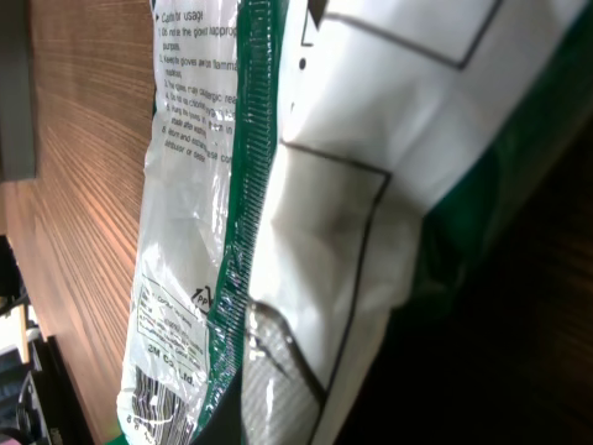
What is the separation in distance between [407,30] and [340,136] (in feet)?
0.045

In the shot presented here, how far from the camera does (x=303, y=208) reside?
0.175 ft

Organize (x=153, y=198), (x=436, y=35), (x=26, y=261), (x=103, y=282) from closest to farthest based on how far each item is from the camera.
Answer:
(x=436, y=35)
(x=153, y=198)
(x=103, y=282)
(x=26, y=261)

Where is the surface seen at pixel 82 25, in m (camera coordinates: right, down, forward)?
(-0.113, -0.104, 0.205)

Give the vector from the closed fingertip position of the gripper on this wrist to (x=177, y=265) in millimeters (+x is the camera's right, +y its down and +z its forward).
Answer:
(-33, -22, 27)

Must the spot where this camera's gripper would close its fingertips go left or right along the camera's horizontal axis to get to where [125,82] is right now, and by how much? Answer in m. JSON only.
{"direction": "left", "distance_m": 0.069}

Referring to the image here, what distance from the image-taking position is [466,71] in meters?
0.045

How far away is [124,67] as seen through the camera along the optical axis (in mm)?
166

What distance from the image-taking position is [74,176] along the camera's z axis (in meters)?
0.254

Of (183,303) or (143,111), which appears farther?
(143,111)

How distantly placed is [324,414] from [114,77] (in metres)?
0.172

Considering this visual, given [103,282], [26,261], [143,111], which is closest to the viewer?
[143,111]

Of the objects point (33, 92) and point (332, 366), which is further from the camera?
point (33, 92)

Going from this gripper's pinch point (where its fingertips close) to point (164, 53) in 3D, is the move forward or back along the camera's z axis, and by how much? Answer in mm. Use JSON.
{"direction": "forward", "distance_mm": 22}

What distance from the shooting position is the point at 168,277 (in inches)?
4.98

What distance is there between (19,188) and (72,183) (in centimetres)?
30.4

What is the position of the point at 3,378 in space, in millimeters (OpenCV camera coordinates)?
(-1541, 821, 2026)

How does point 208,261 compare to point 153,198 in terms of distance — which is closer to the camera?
point 208,261

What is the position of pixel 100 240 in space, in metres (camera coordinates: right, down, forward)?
(-0.113, 0.010, 0.226)

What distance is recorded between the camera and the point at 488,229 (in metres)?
0.058

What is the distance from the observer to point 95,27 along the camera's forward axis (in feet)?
0.618

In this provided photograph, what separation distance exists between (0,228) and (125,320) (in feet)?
2.209

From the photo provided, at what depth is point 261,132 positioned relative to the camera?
0.086 metres

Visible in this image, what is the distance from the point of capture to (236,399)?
0.067m

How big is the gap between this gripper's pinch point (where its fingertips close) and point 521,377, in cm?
5.2

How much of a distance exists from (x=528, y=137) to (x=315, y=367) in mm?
40

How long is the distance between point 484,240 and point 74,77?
0.246 m
